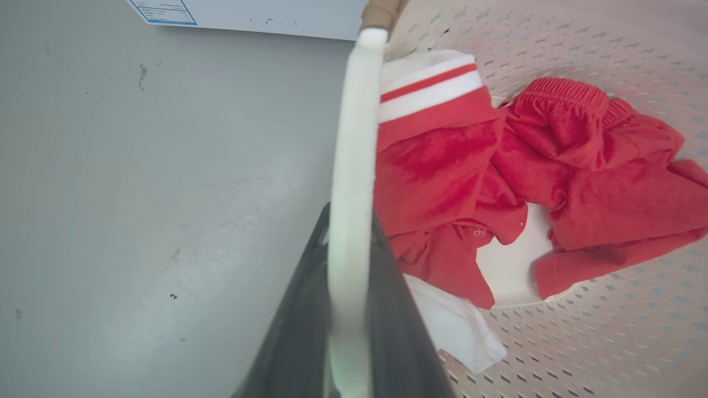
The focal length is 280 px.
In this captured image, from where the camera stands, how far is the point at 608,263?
0.254 metres

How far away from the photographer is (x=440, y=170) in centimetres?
19.1

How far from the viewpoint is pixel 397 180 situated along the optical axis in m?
0.201

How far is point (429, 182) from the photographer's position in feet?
0.638

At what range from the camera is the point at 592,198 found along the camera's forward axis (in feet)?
0.767

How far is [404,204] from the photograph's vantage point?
0.647ft

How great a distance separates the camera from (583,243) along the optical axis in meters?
0.260
